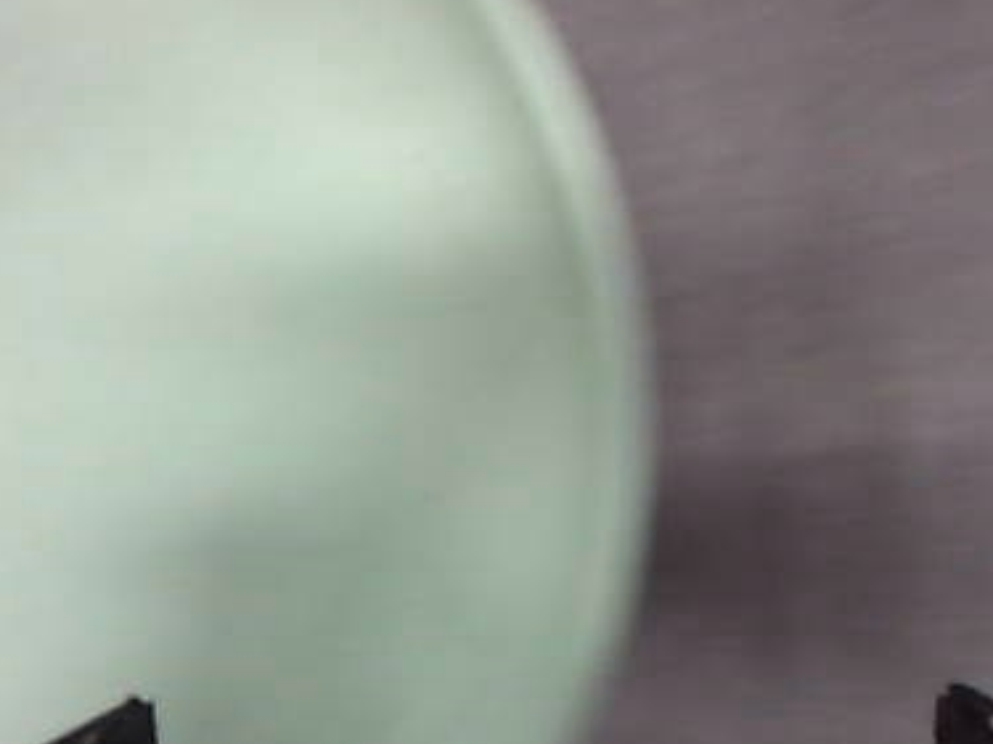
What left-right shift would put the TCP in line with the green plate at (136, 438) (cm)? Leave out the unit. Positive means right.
-7.2
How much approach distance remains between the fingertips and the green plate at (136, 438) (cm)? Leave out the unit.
8.6
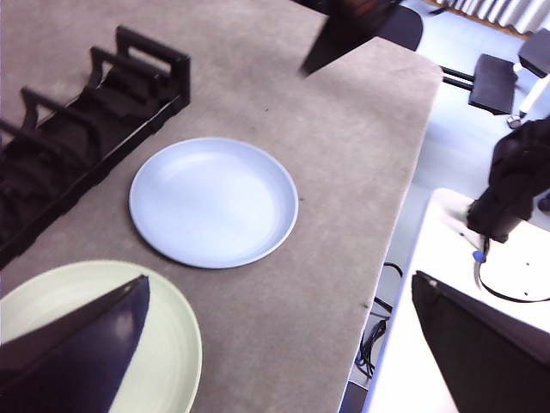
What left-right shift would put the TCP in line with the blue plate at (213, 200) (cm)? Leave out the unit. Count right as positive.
-8.7
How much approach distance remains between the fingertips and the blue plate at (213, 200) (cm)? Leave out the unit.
35.2
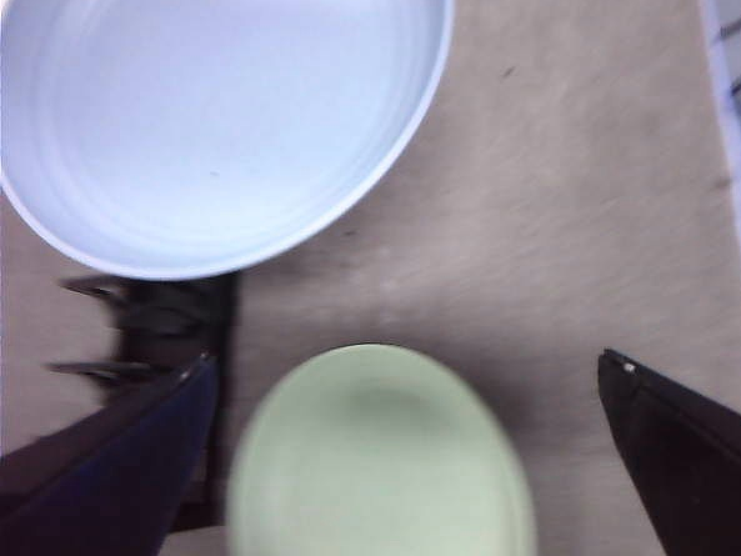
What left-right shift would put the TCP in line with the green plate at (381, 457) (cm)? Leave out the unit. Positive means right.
-1.8
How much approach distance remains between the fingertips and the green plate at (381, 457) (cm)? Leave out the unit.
18.3
